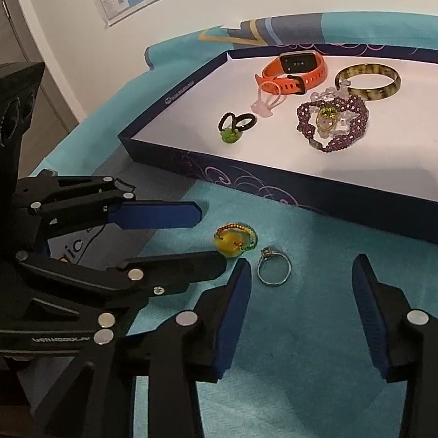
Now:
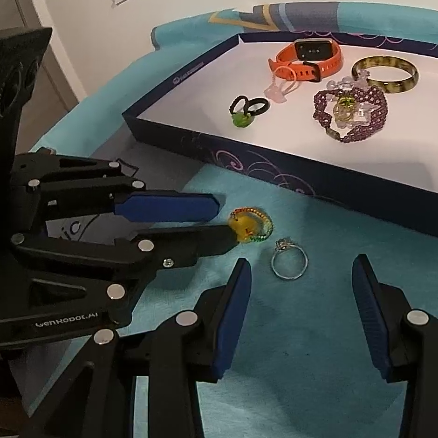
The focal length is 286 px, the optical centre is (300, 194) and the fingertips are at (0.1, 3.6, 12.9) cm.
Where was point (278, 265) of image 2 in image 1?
[263, 272]
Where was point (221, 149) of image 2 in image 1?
[209, 165]
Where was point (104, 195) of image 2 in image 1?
[100, 209]
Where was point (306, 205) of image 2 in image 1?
[290, 214]
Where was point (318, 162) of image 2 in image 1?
[300, 174]
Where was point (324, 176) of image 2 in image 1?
[306, 187]
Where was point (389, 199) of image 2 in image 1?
[368, 204]
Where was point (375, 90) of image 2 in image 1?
[355, 98]
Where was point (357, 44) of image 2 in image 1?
[340, 54]
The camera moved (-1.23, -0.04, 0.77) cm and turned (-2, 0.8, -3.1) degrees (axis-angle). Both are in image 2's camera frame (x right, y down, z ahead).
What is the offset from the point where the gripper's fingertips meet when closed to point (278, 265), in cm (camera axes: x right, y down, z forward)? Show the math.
In image 1: (263, 272)
Lens distortion: small
With the camera's turn undone = (263, 272) rotated by (2, -0.8, 3.1) degrees = (255, 259)
Parallax in x = 255 - 278 = -23 px
Pixels from centre = 255 - 300 = -45 px
Depth = (focal length · move right - pixels from centre · move ahead) / parallax = (286 · (-1.23) - (-45) · 0.77) / (-23) = (-351.78 - (-34.65)) / (-23) = -317.13 / (-23) = 13.8 cm
Right of the camera = (x - centre x) · depth / focal length = (278 - 300) · 13.8 / 286 = -1.1 cm
Down from the camera = (y - centre y) · depth / focal length = (265 - 194) · 13.8 / 286 = 3.4 cm
Offset = (right, down, depth) - fingertips = (-1.1, 3.4, 13.8) - (0.1, 3.6, 12.9) = (-1.2, -0.2, 0.9) cm
If I closed now, would that point be between the fingertips? maybe
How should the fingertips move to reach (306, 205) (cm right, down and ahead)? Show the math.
In image 1: (290, 214)
Lens distortion: small
With the camera's turn undone = (290, 214) rotated by (2, -0.8, 3.1) degrees = (285, 203)
Parallax in x = 285 - 306 = -21 px
Pixels from centre = 285 - 300 = -15 px
Depth = (focal length · move right - pixels from centre · move ahead) / parallax = (286 · (-1.23) - (-15) · 0.77) / (-21) = (-351.78 - (-11.55)) / (-21) = -340.23 / (-21) = 16.2 cm
Right of the camera = (x - centre x) · depth / focal length = (306 - 300) · 16.2 / 286 = 0.3 cm
Down from the camera = (y - centre y) · depth / focal length = (205 - 194) · 16.2 / 286 = 0.6 cm
Offset = (right, down, depth) - fingertips = (0.3, 0.6, 16.2) - (0.1, 3.6, 12.9) = (0.2, -3.0, 3.3) cm
If I closed now, would that point be between the fingertips? no
